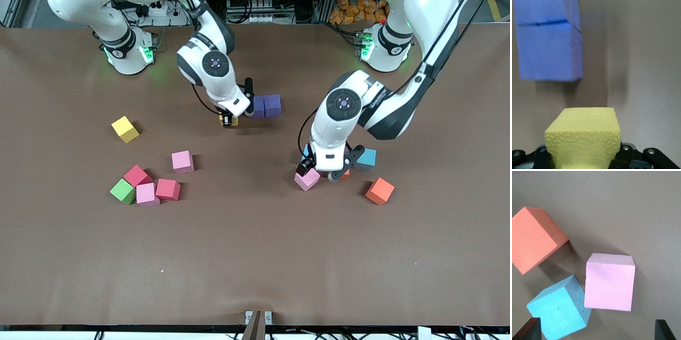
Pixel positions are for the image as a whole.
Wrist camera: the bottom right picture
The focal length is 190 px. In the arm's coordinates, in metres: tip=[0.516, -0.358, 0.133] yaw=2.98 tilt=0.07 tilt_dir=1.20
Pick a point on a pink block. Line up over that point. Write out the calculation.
Pink block: pixel (610, 282)
Going straight down, the gripper lands at: (603, 295)
Offset right in the picture ≈ 0.009 m
Offset up in the picture ≈ 0.018 m
Picture right, in the arm's axes = (cos(yaw), sin(yaw)) = (cos(2.98), sin(2.98)) = (-0.987, 0.161)
Picture up, in the arm's axes = (-sin(yaw), cos(yaw)) = (-0.161, -0.987)
Move = offset right × picture right + offset up × picture up = 0.009 × (-0.987, 0.161) + 0.018 × (-0.161, -0.987) = (-0.012, -0.016) m
New position = tip + move = (0.516, -0.358) + (-0.012, -0.016) = (0.504, -0.374) m
Length of the move = √((-0.012)² + (-0.016)²) = 0.02000 m
Lined up already (within 0.02 m)? 0.02000 ≥ 0.02, so no
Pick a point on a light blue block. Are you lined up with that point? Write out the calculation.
Light blue block: pixel (559, 308)
Going straight down, the gripper lands at: (603, 295)
Offset right in the picture ≈ -0.058 m
Offset up in the picture ≈ -0.020 m
Picture right, in the arm's axes = (cos(yaw), sin(yaw)) = (cos(2.98), sin(2.98)) = (-0.987, 0.161)
Picture up, in the arm's axes = (-sin(yaw), cos(yaw)) = (-0.161, -0.987)
Move = offset right × picture right + offset up × picture up = -0.058 × (-0.987, 0.161) + (-0.020) × (-0.161, -0.987) = (0.060, 0.010) m
New position = tip + move = (0.516, -0.358) + (0.060, 0.010) = (0.576, -0.348) m
Length of the move = √(0.060² + 0.010²) = 0.061 m
Lined up (within 0.02 m)? 0.061 ≥ 0.02, so no
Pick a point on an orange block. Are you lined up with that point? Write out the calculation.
Orange block: pixel (529, 239)
Going straight down, the gripper lands at: (603, 295)
Offset right in the picture ≈ -0.088 m
Offset up in the picture ≈ 0.072 m
Picture right, in the arm's axes = (cos(yaw), sin(yaw)) = (cos(2.98), sin(2.98)) = (-0.987, 0.161)
Picture up, in the arm's axes = (-sin(yaw), cos(yaw)) = (-0.161, -0.987)
Move = offset right × picture right + offset up × picture up = -0.088 × (-0.987, 0.161) + 0.072 × (-0.161, -0.987) = (0.075, -0.085) m
New position = tip + move = (0.516, -0.358) + (0.075, -0.085) = (0.591, -0.443) m
Length of the move = √(0.075² + (-0.085)²) = 0.113 m
Lined up (within 0.02 m)? 0.113 ≥ 0.02, so no
